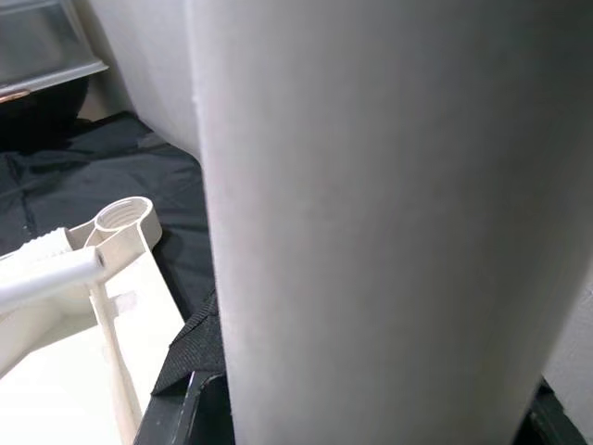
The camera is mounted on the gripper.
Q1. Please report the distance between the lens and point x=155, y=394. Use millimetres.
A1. 61 millimetres from the camera.

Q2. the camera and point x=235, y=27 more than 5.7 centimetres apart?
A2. no

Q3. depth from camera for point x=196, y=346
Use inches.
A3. Depth: 2.6 inches.

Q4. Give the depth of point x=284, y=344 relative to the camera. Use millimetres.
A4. 53 millimetres.

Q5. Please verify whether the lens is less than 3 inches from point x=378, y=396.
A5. yes

